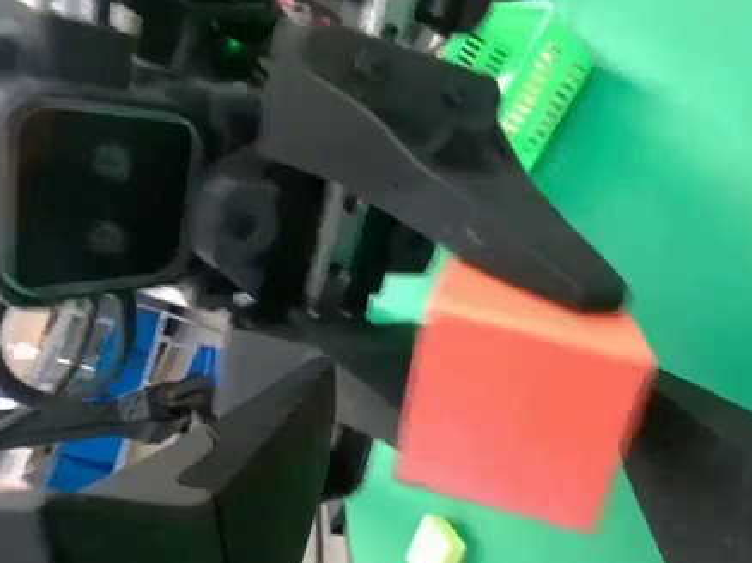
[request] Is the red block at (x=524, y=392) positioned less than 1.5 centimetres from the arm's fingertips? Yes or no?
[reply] No.
